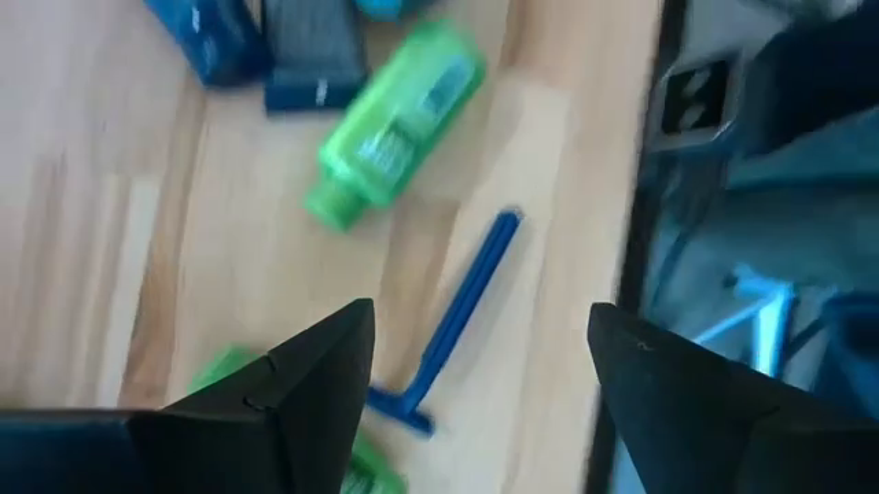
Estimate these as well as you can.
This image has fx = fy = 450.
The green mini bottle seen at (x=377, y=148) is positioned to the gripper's left.
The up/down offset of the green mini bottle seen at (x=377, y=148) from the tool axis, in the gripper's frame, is 33 mm up.
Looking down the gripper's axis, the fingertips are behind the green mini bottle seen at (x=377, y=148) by 86 mm.
